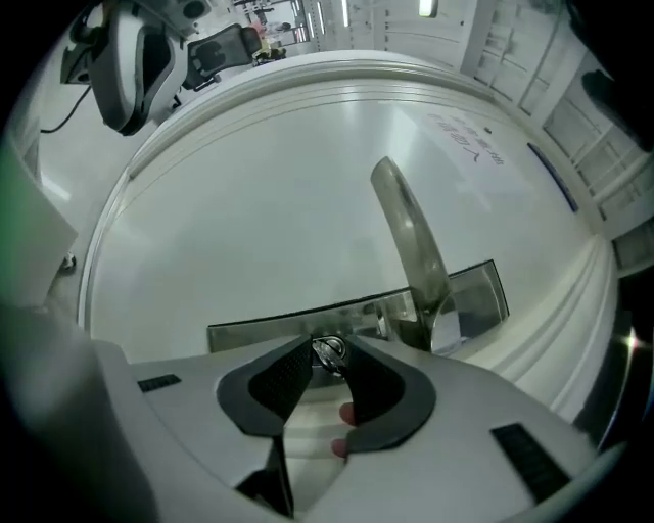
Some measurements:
**Which lies at the greater depth: the long lock plate at 286,325 or the lever handle at 409,245?**
long lock plate

**i need the depth for pixel 295,258
Use millimetres. Just the number.**
157

**Which one is closer up, pixel 298,242 or pixel 294,181?**
pixel 298,242

**Of pixel 322,121 and pixel 354,204, is the latter farther from the camera?**
No

**Does pixel 432,344 appear deeper in the image than pixel 309,271?**
No

**Quick check: how far is pixel 322,121 from the long lock plate at 286,325? Use millimetres. Just the number.**
352

